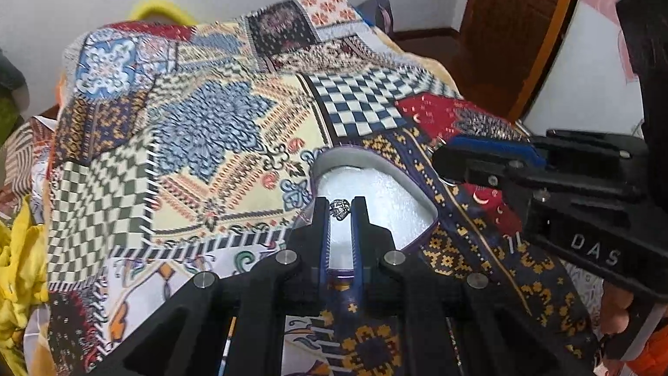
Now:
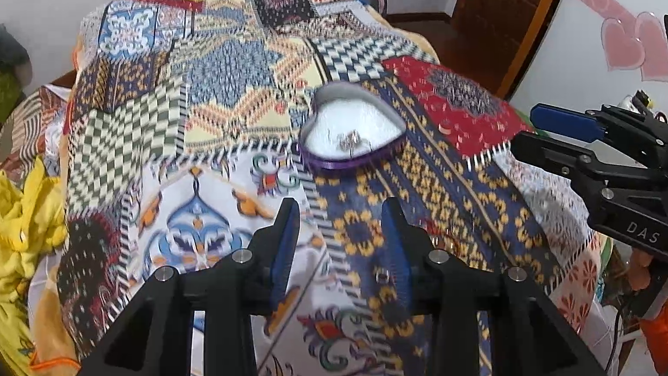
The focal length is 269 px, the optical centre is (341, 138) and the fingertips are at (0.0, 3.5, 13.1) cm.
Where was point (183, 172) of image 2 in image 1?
[151, 270]
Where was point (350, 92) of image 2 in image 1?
[360, 158]
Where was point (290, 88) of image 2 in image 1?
[282, 152]
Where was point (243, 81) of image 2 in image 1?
[222, 142]
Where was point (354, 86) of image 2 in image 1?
[364, 149]
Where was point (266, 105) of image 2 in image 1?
[251, 177]
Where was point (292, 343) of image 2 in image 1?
out of view
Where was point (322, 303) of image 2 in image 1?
out of view
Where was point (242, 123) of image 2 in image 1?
[219, 206]
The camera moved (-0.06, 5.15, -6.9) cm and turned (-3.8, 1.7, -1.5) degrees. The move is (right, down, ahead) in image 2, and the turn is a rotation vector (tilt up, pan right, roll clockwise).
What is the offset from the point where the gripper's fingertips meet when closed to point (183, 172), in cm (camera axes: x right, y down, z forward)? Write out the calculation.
Same point in image 1: (151, 270)
Lens distortion: too large to triangulate
Depth by eye ~ 20.5 cm
Right of the camera ~ -13.9 cm
Down from the camera ~ 3.0 cm
From the fingertips = (right, down, depth) - fingertips = (-13.9, 3.0, 20.5) - (0.0, 3.5, 13.1) = (-13.9, -0.5, 7.4) cm
If I closed now, would that point be between the fingertips? no
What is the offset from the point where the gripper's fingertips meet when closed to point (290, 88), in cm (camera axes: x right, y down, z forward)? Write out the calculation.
Same point in image 1: (282, 152)
Lens distortion: small
Without the rotation = (282, 152) rotated by (3.8, -1.7, 1.5) degrees = (274, 133)
Disparity in y = 133 - 88 = 45 px
Pixels from centre = 133 - 138 = -5 px
Depth = (focal length * move down - pixels from centre * move ahead) / disparity = (269 * 5.15 - (-5) * (-6.9)) / 45 = (1385.35 - 34.5) / 45 = 1350.85 / 45 = 30.0 cm
Right of the camera ~ -5.9 cm
Down from the camera ~ -5.7 cm
From the fingertips = (right, down, depth) - fingertips = (-5.9, -5.7, 30.0) - (0.0, 3.5, 13.1) = (-5.9, -9.2, 16.9) cm
If I closed now, would that point be between the fingertips? no
